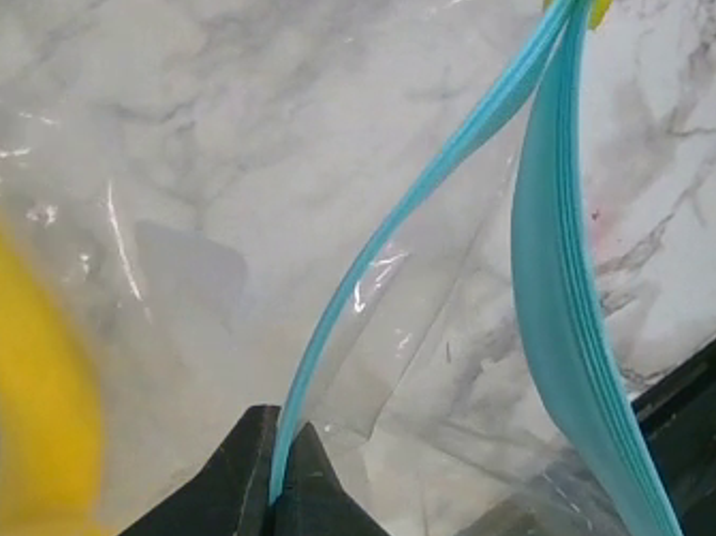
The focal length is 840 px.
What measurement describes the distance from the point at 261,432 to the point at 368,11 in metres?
0.208

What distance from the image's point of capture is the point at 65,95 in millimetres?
258

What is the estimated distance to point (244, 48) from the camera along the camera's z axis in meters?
0.283

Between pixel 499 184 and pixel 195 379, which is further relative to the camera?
pixel 499 184

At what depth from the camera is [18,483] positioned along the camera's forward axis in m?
0.277

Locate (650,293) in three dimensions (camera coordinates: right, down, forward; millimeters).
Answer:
(140, 13, 410)

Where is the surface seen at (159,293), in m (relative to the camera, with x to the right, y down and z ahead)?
(-0.070, 0.009, 0.290)

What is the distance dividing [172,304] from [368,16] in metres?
0.123

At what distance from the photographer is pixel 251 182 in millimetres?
295

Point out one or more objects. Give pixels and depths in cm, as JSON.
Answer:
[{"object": "zip-top bag", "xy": [199, 133], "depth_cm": 28.3}]

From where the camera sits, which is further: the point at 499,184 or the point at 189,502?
the point at 499,184

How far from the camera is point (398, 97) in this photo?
0.316 meters

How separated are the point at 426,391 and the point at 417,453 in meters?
0.029

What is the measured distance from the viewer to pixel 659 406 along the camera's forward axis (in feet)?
1.436

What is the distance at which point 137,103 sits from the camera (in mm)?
270

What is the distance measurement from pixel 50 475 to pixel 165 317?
67 mm

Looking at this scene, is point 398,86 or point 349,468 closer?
point 398,86

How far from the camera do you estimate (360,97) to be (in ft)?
1.011
